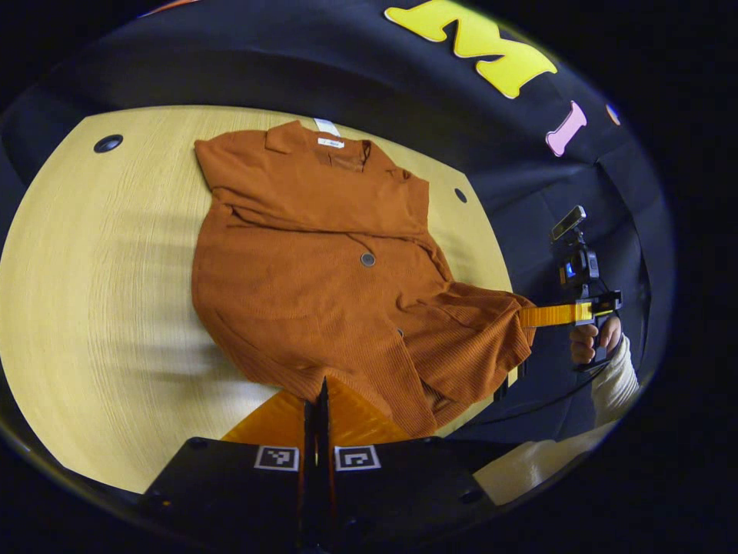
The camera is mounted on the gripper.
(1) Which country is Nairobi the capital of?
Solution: Kenya
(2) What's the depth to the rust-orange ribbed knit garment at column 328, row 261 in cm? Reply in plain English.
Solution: The rust-orange ribbed knit garment at column 328, row 261 has a depth from the camera of 33.6 cm.
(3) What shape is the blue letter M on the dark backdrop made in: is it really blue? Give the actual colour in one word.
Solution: Yellow
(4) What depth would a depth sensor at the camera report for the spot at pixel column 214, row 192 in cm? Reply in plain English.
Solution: The depth of the spot at pixel column 214, row 192 is 27.2 cm.
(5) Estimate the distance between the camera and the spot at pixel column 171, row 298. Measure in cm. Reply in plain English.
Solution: The spot at pixel column 171, row 298 is at a depth of 21.6 cm.
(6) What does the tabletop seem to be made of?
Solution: Light wood or wood laminate
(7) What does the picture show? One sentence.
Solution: A fisheye view shows grippers handling a piece of clothing on a table, with a person's hand holding a device at the right.
